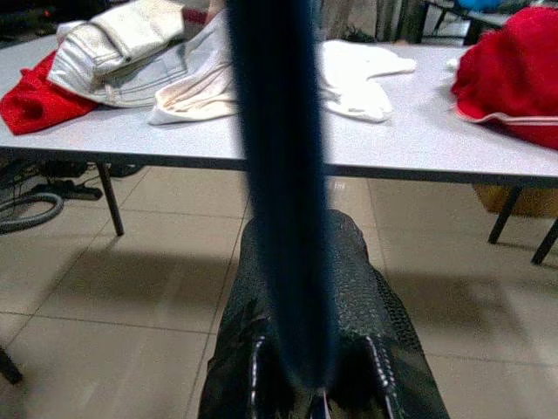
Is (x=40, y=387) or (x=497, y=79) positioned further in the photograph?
(x=40, y=387)

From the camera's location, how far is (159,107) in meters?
0.484

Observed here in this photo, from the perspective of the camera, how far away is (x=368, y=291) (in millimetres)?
65

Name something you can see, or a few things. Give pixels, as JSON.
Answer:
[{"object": "hanger", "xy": [279, 175]}]

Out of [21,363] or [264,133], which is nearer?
[264,133]

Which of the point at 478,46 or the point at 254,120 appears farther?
the point at 478,46

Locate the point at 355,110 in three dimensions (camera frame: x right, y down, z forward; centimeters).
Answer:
(11.4, -14.2, 53.8)

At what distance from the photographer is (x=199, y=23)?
1.674ft

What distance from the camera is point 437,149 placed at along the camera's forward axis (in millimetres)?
482

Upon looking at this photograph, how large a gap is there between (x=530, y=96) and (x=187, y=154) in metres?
0.459

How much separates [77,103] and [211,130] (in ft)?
0.665

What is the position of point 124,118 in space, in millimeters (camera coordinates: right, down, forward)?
(-220, -120, 496)

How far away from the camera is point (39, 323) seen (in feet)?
3.328

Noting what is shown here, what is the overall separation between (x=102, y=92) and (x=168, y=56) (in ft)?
0.382

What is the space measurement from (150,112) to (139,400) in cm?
72.3

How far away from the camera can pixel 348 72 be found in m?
0.656

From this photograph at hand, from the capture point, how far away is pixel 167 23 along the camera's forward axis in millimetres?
559

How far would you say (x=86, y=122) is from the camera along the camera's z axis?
0.486 m
